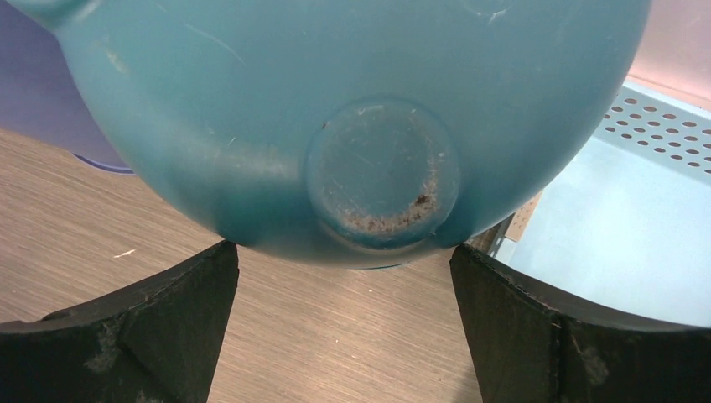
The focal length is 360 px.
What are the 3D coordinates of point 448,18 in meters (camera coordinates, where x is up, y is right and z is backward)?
(0.046, 0.024, -0.089)

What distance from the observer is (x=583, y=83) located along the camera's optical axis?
9.9cm

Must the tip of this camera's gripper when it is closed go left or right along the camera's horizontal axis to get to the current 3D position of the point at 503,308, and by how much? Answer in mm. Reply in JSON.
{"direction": "right", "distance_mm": 45}

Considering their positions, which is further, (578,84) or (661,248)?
(661,248)

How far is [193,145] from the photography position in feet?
0.336

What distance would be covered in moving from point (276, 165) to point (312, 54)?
3.1 cm

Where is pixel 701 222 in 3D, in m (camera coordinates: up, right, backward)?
(-0.015, 0.320, -0.328)

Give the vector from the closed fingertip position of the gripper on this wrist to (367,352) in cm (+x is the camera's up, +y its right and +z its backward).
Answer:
(-12.1, 1.9, -19.5)

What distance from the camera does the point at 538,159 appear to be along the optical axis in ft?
0.346

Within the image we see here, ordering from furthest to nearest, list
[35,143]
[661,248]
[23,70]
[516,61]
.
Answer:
1. [35,143]
2. [661,248]
3. [23,70]
4. [516,61]

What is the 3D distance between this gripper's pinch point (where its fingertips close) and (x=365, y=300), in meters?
0.213

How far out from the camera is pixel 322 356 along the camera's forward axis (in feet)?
1.138

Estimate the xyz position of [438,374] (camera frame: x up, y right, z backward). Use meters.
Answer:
(-0.157, 0.082, -0.337)

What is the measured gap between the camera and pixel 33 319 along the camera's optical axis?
37.3cm

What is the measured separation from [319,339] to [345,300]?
0.147 ft

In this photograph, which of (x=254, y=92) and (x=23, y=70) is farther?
(x=23, y=70)

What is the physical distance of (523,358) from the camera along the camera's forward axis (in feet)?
0.287

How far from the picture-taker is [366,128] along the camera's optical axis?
0.093m

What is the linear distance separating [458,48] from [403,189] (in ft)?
0.125

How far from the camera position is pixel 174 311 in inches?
3.75

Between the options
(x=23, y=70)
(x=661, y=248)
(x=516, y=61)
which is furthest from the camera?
(x=661, y=248)

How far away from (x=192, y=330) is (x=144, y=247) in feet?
1.026

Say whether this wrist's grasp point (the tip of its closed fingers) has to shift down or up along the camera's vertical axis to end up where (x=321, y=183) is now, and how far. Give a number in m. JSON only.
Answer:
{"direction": "up", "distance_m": 0.024}

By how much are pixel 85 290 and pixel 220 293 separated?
338 mm

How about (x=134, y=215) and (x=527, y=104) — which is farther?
(x=134, y=215)

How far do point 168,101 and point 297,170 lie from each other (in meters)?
0.041

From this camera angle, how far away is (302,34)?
0.092 metres
